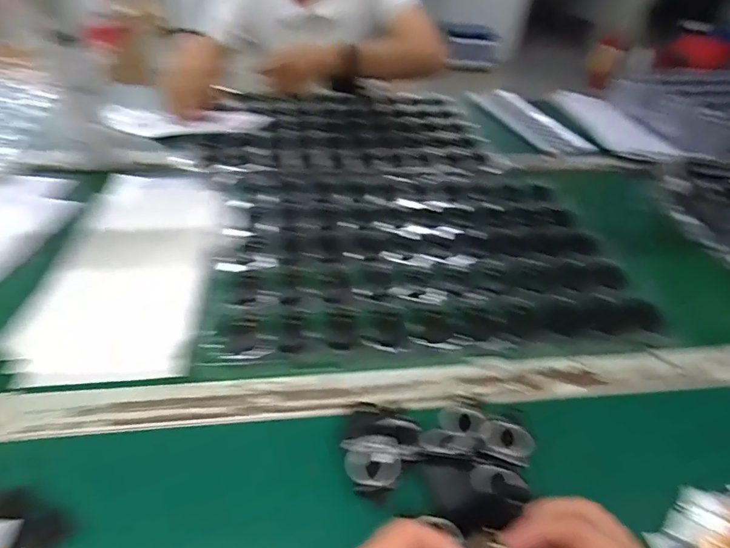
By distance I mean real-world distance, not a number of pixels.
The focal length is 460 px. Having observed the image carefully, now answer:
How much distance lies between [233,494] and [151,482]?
0.09 metres

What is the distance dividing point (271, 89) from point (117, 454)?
637 millimetres

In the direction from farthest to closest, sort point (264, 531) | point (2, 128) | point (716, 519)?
point (2, 128) > point (264, 531) > point (716, 519)

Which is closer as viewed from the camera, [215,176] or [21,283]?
[21,283]

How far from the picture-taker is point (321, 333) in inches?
17.74

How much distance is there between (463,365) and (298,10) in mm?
859

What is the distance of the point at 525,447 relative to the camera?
369mm

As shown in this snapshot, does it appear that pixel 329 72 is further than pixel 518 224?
Yes

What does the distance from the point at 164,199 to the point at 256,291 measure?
0.737 feet

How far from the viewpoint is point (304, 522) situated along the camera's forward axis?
54.7 centimetres

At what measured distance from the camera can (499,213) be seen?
0.66 meters

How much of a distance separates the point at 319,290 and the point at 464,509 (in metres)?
0.25

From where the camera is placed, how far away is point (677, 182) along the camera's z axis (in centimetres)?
70.7

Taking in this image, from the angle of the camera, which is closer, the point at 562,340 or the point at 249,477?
the point at 562,340

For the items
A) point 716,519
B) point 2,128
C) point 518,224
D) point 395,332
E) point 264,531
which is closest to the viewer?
point 716,519

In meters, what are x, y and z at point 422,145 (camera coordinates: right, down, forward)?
(0.097, -0.217, 0.780)

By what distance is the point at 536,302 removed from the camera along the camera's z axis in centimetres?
48.2

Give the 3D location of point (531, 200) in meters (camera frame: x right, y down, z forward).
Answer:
(0.244, -0.107, 0.681)

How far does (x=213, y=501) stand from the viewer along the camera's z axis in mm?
527

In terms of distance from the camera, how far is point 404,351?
44.3 cm

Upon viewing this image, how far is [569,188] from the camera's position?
2.395ft

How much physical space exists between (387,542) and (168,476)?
349mm

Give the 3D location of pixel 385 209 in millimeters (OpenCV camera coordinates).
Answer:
(28, -88, 634)
